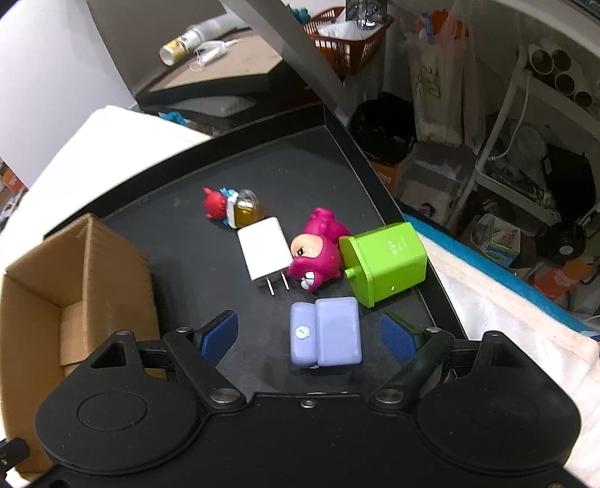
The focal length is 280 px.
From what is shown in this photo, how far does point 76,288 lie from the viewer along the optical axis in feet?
0.659

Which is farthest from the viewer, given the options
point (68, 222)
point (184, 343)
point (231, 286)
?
point (68, 222)

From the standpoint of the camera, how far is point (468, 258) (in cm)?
21.8

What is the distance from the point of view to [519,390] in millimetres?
47

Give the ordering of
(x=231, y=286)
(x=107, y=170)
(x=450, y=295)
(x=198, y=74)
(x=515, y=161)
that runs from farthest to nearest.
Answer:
(x=198, y=74) → (x=515, y=161) → (x=107, y=170) → (x=231, y=286) → (x=450, y=295)

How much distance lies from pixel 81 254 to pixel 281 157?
0.713 ft

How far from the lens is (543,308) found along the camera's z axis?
0.184m

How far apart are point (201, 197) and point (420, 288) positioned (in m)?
0.227

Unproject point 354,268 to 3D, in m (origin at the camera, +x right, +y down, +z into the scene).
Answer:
(0.031, 0.013, 0.187)

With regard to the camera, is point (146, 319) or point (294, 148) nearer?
point (146, 319)

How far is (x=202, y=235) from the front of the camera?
9.95 inches

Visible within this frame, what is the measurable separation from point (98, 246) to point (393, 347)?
191 mm

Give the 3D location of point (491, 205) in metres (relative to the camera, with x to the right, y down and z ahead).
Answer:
(0.475, -0.111, 0.613)

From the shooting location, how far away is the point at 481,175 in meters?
0.484

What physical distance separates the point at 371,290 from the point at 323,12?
1.843 ft

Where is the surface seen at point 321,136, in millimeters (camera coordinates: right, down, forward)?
(14, -123, 292)

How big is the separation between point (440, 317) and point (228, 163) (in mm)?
257

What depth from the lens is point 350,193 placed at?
0.840ft

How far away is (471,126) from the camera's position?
0.422 meters

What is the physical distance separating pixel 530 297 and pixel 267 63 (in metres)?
0.563

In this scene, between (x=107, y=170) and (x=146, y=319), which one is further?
(x=107, y=170)

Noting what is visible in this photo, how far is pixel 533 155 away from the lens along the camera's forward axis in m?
0.420
